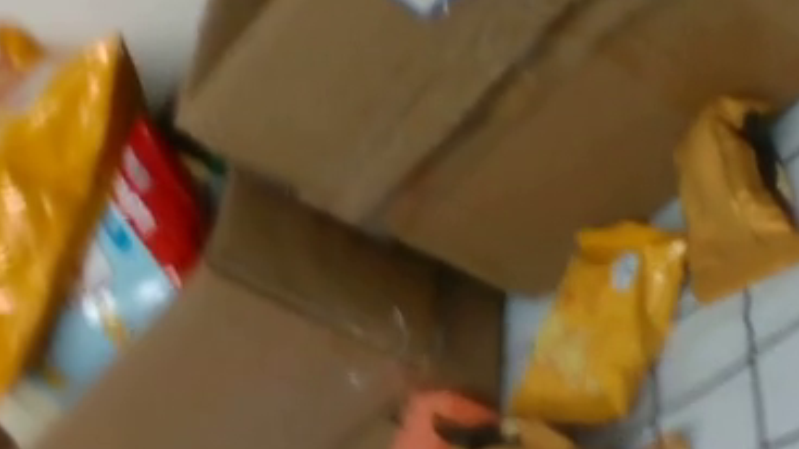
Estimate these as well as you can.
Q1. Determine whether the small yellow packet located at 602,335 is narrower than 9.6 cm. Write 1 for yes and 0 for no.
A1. 1

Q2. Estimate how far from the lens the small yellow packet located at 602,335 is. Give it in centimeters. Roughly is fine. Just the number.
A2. 49

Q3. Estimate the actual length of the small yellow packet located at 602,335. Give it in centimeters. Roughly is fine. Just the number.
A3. 8

